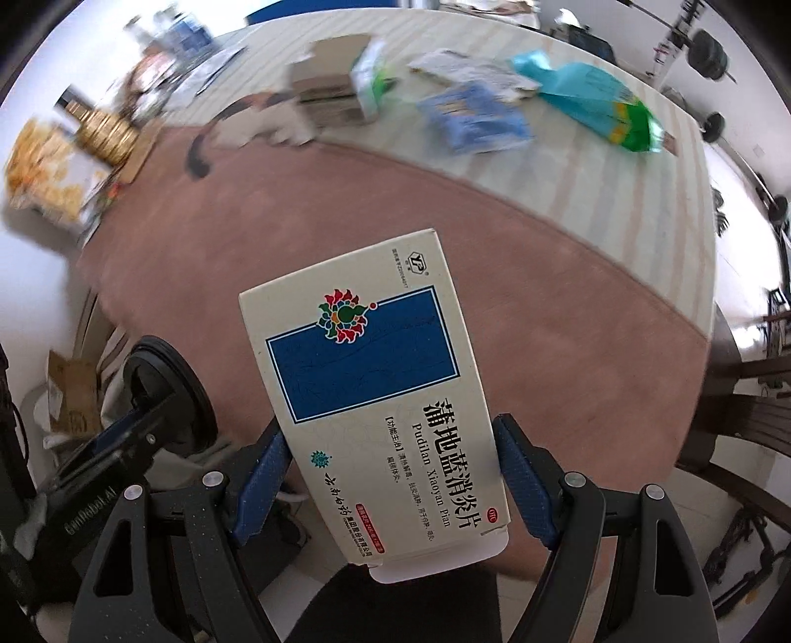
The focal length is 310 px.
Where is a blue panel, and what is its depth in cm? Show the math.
Position in the image: (376, 390)
Endpoints: (280, 381), (446, 331)
Size in the image = √((446 − 280)² + (381 − 331)²) = 173 px
Actual size ≈ 5.6 cm
Depth = focal length × actual size ÷ size in the image = 310 × 5.6 ÷ 173 = 10.0 cm
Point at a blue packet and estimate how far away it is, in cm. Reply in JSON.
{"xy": [473, 118], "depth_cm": 22.6}
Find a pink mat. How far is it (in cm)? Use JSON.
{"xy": [395, 217], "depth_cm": 23.0}
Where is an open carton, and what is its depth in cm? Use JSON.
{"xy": [345, 84], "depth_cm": 21.0}
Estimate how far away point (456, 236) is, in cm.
22.0
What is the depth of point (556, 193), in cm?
21.4
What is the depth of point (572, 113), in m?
0.22
